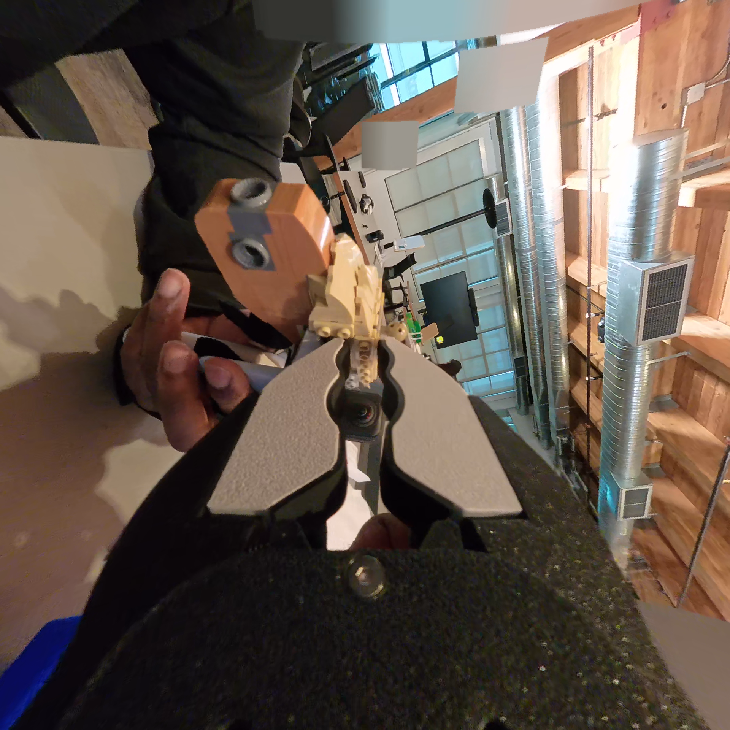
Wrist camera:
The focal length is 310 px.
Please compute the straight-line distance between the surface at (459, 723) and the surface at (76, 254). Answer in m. about 0.303 m
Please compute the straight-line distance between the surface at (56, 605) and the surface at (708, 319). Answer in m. about 4.336 m
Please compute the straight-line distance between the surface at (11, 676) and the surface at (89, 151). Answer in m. about 0.328 m
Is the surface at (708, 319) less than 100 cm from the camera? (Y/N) N
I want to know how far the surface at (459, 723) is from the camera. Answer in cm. about 3.7 cm
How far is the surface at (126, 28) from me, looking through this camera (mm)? about 203 mm
